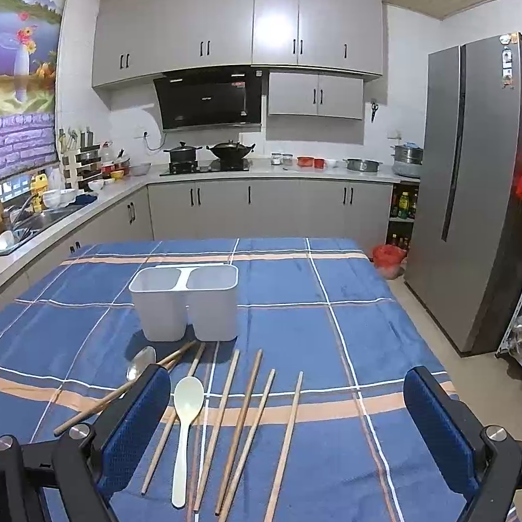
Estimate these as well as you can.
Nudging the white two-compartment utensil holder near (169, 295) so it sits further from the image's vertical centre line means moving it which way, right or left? left
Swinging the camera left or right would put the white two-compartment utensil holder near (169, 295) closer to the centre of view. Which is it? left
